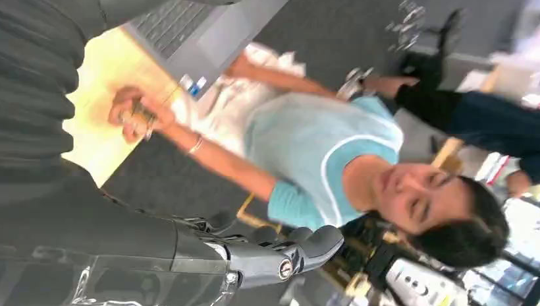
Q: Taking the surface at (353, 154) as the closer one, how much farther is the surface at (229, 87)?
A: It's 17.0 cm farther away.
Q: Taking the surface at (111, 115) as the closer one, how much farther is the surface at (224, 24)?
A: It's 10.1 cm farther away.
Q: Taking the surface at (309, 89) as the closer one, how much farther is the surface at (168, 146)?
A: It's 60.0 cm farther away.
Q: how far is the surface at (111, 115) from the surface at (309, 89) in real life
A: Close to 57.7 cm.
